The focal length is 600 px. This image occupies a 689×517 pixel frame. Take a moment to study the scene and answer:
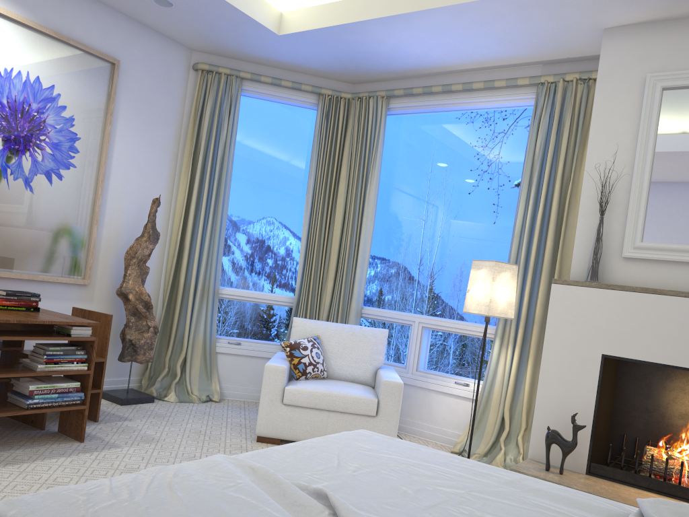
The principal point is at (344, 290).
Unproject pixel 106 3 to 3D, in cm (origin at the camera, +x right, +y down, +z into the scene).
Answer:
(-149, -180, 373)

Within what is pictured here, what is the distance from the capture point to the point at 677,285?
2907 millimetres

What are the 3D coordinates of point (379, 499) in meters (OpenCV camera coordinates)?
(0.07, 0.41, 1.18)

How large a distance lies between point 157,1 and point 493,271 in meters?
2.56

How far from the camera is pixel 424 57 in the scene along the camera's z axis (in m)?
3.90

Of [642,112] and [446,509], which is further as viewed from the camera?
[642,112]

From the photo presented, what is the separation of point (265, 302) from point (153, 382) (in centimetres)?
98

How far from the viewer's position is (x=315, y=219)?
4.54m

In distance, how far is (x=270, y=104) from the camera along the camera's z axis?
4.54 metres

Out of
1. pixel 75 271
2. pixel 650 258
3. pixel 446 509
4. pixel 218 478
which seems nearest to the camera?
pixel 218 478

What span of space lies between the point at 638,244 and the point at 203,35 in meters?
3.03

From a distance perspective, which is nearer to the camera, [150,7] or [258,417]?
[258,417]

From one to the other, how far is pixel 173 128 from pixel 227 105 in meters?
0.42

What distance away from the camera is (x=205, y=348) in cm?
434

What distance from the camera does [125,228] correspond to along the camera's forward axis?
4.05 m

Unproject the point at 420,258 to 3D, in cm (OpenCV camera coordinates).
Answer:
(54, -23, 423)

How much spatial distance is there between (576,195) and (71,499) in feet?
10.7

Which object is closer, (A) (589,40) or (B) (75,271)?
(A) (589,40)

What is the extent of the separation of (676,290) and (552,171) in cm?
108

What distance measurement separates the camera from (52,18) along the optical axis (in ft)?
11.5

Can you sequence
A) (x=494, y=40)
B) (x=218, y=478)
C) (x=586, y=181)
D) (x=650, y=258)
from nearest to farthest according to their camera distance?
(x=218, y=478)
(x=650, y=258)
(x=586, y=181)
(x=494, y=40)

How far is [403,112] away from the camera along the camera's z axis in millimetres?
4378

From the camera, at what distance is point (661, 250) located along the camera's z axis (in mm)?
2937
